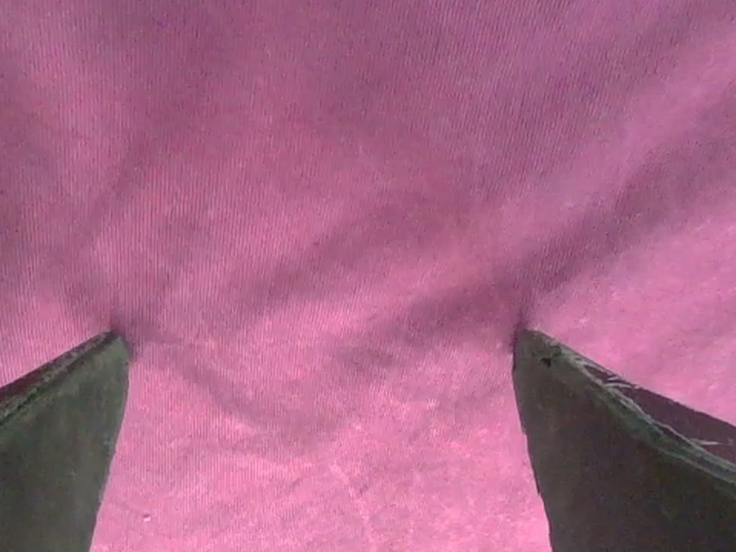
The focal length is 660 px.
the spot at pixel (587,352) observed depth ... 6.3 inches
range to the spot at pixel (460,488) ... 7.0 inches
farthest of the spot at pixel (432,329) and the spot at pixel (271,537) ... the spot at pixel (271,537)
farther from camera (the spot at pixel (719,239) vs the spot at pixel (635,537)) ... the spot at pixel (719,239)
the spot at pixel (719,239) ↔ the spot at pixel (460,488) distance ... 3.5 inches
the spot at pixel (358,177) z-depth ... 5.3 inches
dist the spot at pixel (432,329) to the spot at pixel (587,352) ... 1.5 inches
